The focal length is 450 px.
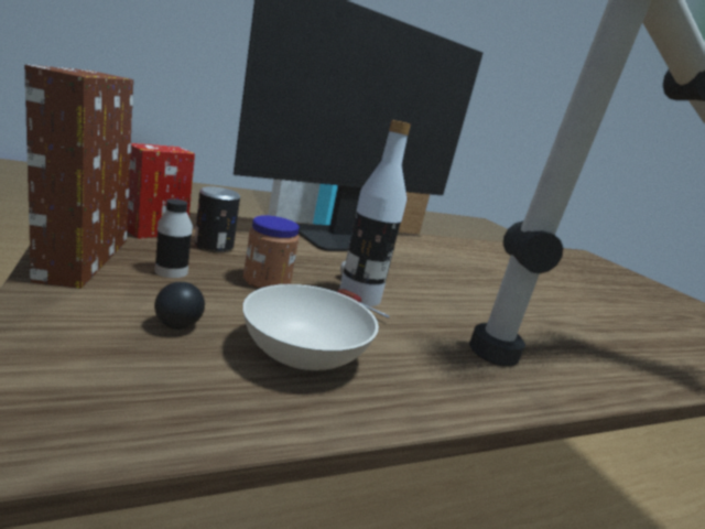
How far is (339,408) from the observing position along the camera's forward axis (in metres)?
0.49

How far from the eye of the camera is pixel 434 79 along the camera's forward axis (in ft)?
3.49

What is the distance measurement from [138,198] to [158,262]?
17.5cm

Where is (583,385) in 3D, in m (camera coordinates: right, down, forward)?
(0.340, 0.178, 0.662)

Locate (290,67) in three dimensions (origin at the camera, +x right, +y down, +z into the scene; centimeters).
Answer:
(-12.0, -38.0, 87.0)

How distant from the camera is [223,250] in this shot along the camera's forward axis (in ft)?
2.78

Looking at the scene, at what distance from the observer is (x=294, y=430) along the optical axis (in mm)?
447

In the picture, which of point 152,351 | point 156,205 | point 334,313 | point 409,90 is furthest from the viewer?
point 409,90

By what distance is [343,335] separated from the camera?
24.33 inches

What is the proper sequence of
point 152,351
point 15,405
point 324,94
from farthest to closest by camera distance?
point 324,94, point 152,351, point 15,405

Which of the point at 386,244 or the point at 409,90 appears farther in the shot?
the point at 409,90

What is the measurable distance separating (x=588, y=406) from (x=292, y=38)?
31.24 inches

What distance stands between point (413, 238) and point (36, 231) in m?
0.89

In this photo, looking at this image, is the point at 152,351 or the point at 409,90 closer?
the point at 152,351

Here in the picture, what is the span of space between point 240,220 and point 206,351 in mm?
576

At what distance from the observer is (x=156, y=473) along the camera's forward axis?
1.203ft

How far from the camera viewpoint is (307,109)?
92.2cm

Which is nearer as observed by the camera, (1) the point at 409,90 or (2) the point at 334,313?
(2) the point at 334,313

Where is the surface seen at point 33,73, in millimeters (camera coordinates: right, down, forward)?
(-367, -220, 518)

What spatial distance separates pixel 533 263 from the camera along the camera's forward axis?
24.20 inches

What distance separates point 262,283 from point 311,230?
375 millimetres

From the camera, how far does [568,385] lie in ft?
2.14

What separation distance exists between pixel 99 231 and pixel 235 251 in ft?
0.85
